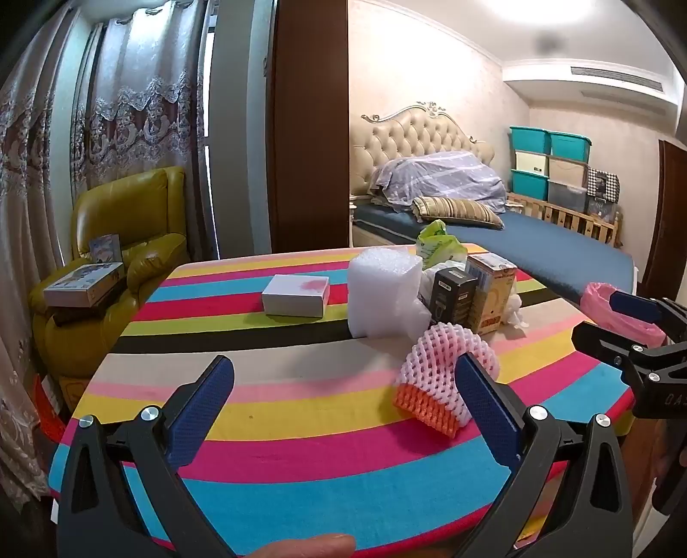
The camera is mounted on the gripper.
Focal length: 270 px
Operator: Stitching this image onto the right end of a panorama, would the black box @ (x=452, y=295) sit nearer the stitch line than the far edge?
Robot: No.
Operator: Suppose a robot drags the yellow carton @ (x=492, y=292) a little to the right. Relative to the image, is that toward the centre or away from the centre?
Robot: Away from the centre.
